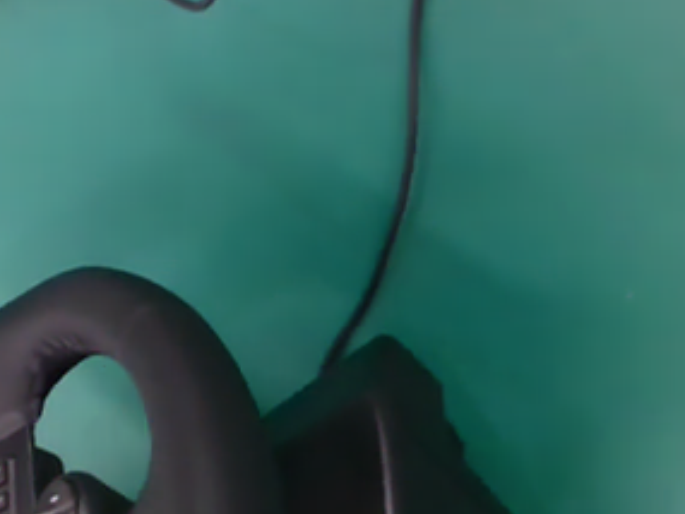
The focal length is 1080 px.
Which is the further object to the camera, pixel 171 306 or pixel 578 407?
pixel 578 407

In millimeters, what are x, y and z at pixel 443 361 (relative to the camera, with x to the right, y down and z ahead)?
(40, 42, 440)

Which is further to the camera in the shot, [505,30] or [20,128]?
[20,128]

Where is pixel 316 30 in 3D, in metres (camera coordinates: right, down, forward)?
(-0.010, -0.087, 0.421)

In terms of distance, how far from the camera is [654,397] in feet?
1.364

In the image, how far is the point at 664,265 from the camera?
1.320 ft

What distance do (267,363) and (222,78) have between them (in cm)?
12.3

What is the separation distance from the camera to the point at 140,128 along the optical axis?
457mm

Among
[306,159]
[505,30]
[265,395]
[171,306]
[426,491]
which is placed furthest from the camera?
[265,395]

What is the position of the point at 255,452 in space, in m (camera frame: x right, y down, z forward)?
(-0.024, 0.055, 0.302)

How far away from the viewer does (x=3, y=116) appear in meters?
0.478

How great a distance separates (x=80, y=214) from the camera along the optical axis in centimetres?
47.8

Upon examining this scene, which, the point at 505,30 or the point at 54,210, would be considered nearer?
the point at 505,30

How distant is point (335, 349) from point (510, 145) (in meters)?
0.111

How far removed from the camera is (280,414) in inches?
16.43

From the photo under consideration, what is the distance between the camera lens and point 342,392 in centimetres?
39.2

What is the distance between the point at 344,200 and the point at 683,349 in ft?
0.450

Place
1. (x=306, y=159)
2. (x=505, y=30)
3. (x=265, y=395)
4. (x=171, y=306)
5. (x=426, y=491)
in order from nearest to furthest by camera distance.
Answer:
(x=171, y=306), (x=426, y=491), (x=505, y=30), (x=306, y=159), (x=265, y=395)

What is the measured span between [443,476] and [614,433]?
0.083 m

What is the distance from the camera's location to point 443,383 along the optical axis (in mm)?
443

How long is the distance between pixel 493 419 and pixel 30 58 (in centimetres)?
24.9

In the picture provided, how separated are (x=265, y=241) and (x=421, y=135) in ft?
0.263

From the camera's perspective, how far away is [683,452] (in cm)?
41.8
